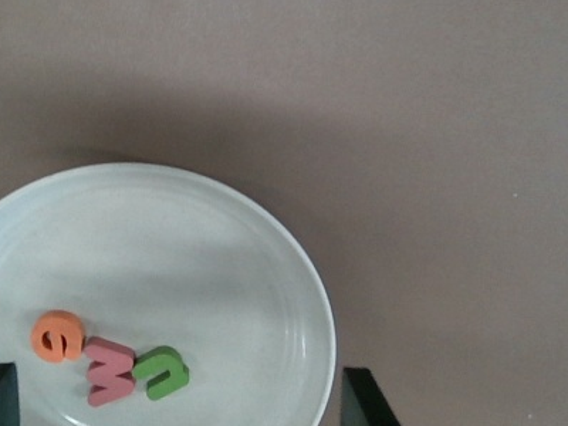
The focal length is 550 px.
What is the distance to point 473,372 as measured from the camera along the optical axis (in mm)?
321

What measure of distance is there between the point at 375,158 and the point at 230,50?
0.089m

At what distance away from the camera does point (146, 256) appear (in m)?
0.268

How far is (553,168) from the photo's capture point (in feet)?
0.968

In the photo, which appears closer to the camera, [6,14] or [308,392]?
[6,14]

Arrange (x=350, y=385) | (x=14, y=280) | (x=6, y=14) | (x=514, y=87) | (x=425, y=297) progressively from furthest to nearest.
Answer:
(x=425, y=297) > (x=514, y=87) > (x=14, y=280) > (x=6, y=14) > (x=350, y=385)

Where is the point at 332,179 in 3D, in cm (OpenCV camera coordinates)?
(2.4, -1.7, 27.8)

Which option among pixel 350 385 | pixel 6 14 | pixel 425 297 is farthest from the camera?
pixel 425 297

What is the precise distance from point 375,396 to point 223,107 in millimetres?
164

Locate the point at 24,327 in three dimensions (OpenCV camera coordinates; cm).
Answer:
(-13.1, 5.8, 26.7)

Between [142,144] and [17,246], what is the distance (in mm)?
77

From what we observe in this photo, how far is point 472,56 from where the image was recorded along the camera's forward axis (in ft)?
0.894

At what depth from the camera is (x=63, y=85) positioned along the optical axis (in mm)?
245

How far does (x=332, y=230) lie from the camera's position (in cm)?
28.6

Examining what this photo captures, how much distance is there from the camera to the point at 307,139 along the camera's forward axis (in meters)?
0.271

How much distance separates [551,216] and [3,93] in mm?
282

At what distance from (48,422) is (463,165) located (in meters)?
0.253

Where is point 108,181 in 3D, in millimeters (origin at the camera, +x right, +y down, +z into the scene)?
(-81, -15, 247)

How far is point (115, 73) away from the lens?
24.7 centimetres

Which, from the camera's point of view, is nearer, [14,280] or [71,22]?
[71,22]

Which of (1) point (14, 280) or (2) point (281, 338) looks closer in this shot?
(1) point (14, 280)

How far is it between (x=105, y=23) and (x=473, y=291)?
0.232 metres

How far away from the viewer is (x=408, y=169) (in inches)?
11.15
